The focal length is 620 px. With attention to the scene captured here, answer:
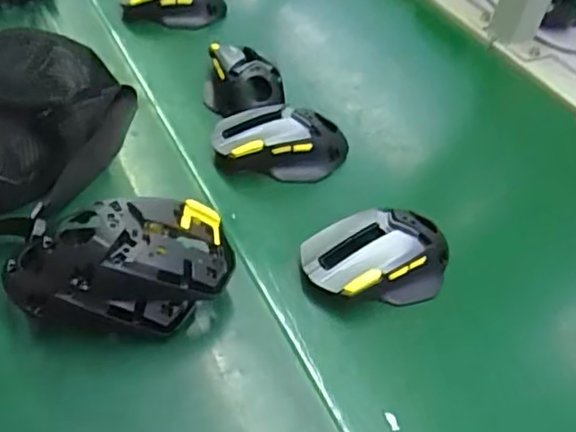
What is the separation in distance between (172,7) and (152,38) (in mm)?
41

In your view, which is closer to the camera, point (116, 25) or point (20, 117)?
point (20, 117)

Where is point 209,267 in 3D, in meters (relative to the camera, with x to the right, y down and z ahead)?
(-0.050, 0.032, 0.390)

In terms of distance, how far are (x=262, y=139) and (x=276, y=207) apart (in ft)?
0.185

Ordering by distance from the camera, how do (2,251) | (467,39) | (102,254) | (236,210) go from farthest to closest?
(467,39) → (236,210) → (2,251) → (102,254)

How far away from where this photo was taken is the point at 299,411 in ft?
1.214

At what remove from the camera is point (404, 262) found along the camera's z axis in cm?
42.9

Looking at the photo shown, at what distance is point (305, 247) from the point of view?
44.7 cm

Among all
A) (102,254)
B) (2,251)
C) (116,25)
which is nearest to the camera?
(102,254)

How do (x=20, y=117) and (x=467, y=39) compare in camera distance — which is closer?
(x=20, y=117)

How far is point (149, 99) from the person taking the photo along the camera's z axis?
0.571 m

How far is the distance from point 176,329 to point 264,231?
0.127 m

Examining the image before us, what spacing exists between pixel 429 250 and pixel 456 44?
406 mm

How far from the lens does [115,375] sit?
1.205ft

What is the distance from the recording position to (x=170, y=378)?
372mm

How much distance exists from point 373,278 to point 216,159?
187 millimetres

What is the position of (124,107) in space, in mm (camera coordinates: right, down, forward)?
(-146, -97, 547)

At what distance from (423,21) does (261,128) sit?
1.375 feet

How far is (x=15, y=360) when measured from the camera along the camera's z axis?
372mm

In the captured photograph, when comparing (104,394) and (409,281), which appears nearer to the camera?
(104,394)

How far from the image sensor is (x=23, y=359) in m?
0.372

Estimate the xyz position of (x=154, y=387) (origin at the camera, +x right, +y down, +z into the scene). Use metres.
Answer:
(-0.079, 0.102, 0.365)

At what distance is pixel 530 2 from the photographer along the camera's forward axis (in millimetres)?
671
